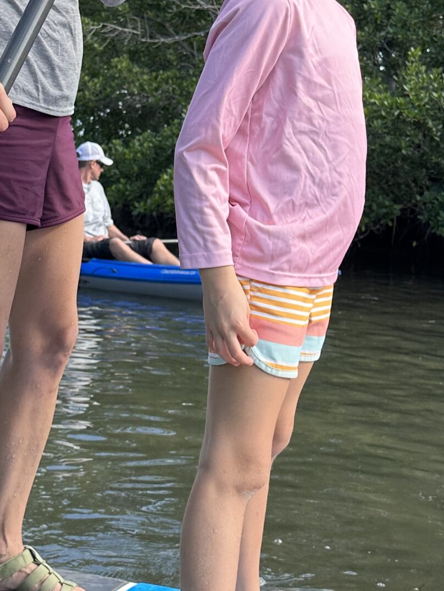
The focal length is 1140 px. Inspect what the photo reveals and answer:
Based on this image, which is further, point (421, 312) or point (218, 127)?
point (421, 312)

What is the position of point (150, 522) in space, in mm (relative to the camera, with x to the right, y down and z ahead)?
(-287, 912, 4759)

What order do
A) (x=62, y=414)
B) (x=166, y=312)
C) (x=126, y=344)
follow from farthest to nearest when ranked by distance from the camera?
1. (x=166, y=312)
2. (x=126, y=344)
3. (x=62, y=414)

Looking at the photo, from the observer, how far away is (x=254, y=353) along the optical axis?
213 centimetres

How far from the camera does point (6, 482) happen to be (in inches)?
109

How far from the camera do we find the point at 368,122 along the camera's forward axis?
696 inches

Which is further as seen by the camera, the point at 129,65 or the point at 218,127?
the point at 129,65

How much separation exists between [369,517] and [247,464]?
2.92 metres

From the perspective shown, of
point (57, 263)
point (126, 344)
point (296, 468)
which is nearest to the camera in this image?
point (57, 263)

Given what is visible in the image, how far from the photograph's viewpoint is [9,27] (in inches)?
94.1

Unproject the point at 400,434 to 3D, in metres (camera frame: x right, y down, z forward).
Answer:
(1.01, 0.78, 6.52)

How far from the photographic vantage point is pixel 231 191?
2193 millimetres

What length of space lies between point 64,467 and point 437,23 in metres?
14.9

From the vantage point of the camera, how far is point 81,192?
8.77 feet

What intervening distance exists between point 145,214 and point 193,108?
72.5ft

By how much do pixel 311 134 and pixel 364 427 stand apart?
182 inches

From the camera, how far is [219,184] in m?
2.09

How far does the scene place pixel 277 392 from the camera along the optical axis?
2.16 metres

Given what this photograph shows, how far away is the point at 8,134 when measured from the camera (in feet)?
7.72

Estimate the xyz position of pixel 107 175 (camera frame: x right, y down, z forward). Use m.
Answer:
(-2.31, -2.42, 22.86)

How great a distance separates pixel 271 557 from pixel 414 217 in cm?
1770

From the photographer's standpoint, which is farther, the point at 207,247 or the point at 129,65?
the point at 129,65

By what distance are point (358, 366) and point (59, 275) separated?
20.6ft
